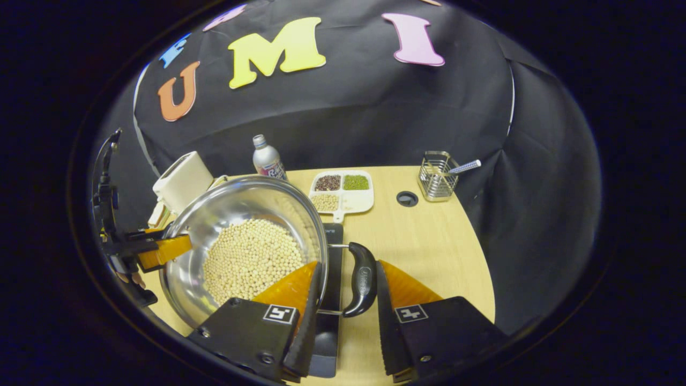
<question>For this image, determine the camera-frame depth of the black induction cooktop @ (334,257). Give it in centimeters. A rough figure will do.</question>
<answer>26 cm</answer>
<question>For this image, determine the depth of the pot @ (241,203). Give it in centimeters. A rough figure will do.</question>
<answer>24 cm</answer>
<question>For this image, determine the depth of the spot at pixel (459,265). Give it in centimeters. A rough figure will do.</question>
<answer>25 cm</answer>
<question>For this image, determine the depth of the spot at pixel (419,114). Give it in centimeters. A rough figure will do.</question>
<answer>49 cm</answer>
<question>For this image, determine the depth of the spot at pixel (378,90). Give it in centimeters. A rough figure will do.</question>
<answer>45 cm</answer>
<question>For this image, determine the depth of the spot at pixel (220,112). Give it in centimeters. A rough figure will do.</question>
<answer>47 cm</answer>
